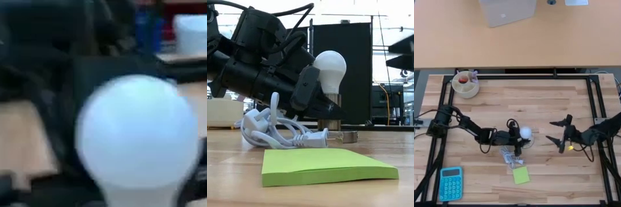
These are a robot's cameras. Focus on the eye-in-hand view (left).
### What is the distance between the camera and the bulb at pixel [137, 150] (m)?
0.182 m

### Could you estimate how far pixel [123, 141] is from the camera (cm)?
18.4 cm

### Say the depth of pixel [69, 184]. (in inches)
10.3 in

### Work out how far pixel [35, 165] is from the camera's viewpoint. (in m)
0.439 m

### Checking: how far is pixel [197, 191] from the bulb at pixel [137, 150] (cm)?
15.1 cm

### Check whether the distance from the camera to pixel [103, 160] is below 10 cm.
no

